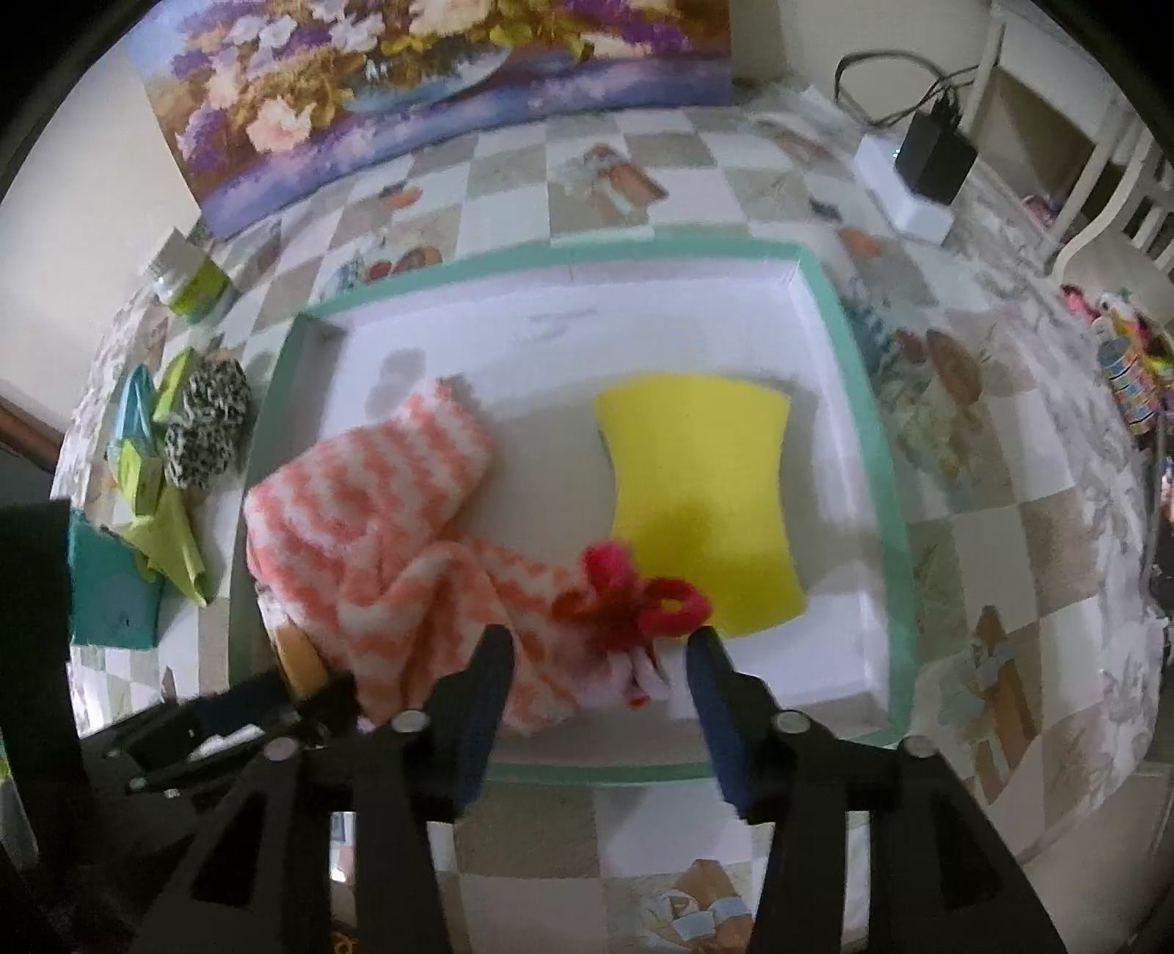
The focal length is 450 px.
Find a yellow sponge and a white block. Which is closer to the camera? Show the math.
Yellow sponge: pixel (695, 445), depth ≈ 15.9 cm
White block: pixel (915, 216), depth ≈ 21.1 cm
Compare the depths: 15.9 < 21.1
Closer: yellow sponge
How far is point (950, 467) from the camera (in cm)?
18.0
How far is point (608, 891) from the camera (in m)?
0.139
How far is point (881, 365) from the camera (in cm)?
19.9
